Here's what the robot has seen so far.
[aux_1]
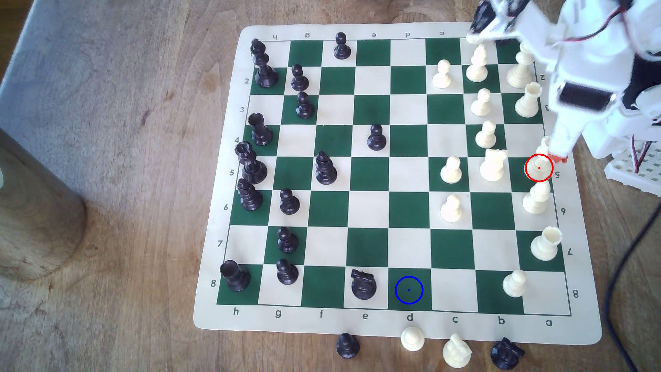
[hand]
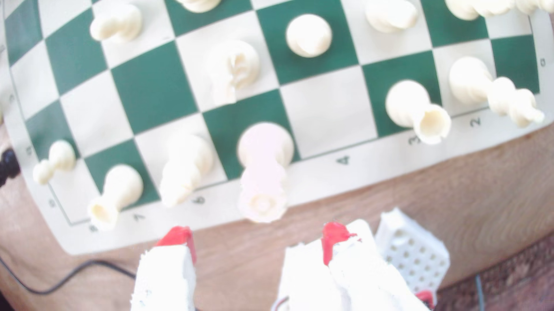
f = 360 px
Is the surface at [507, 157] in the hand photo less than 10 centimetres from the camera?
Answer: No.
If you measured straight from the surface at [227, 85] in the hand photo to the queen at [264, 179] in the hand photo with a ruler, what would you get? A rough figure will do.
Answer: 4 centimetres.
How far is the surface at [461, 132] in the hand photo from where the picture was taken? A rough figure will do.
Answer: 17 centimetres.
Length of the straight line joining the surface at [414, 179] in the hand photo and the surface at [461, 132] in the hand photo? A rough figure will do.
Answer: 4 centimetres.
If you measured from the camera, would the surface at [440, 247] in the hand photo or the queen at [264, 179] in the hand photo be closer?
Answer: The queen at [264, 179] in the hand photo.
